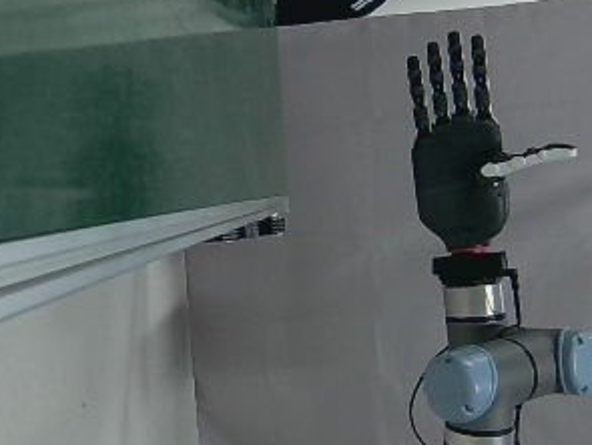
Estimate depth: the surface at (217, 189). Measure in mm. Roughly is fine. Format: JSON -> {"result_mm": 609}
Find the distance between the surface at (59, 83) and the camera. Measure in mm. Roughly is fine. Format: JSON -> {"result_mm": 272}
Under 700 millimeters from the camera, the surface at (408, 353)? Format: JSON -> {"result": false}
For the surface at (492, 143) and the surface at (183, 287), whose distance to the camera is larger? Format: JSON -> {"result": "surface at (183, 287)"}
